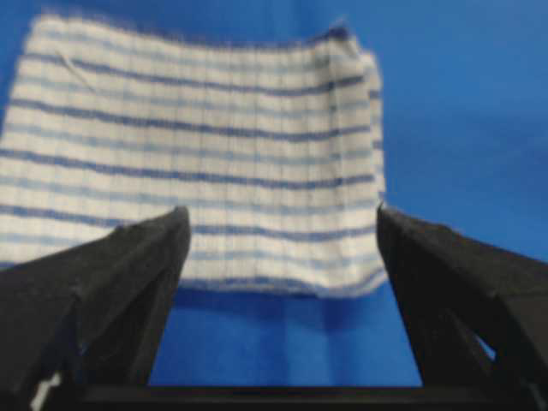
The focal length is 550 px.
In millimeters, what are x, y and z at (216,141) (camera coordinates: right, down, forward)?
(-25, -32, 288)

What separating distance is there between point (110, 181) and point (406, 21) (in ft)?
0.676

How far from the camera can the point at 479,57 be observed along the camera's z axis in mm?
334

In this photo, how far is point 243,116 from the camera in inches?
11.69

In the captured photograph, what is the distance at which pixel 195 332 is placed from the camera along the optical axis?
247mm

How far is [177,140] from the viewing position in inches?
11.26

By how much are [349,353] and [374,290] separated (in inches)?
1.27

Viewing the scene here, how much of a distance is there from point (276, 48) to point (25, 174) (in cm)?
15.6

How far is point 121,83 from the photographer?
11.72 inches

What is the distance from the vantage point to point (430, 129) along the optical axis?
12.10 inches

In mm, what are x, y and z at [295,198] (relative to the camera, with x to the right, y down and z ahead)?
(16, -2, 278)

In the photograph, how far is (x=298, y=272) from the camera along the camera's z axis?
0.259 metres

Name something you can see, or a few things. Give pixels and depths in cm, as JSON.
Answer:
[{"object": "towel", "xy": [198, 155], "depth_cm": 28.3}]

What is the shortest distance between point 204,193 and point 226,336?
2.83 inches

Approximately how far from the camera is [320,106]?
0.303 meters
